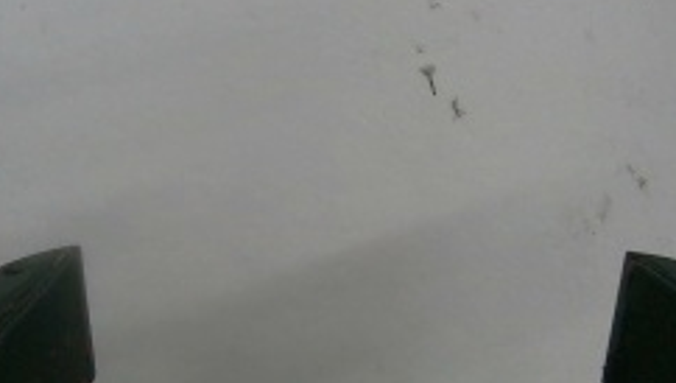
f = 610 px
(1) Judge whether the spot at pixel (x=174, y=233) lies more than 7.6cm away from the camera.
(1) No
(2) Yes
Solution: 2
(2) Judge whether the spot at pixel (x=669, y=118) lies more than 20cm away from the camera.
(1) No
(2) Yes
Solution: 1
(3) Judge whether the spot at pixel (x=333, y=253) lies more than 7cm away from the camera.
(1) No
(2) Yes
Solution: 2
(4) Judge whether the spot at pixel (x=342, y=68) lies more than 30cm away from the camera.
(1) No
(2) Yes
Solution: 1
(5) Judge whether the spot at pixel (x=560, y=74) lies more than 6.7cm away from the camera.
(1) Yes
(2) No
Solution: 1
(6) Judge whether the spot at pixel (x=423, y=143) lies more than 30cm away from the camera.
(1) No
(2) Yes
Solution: 1
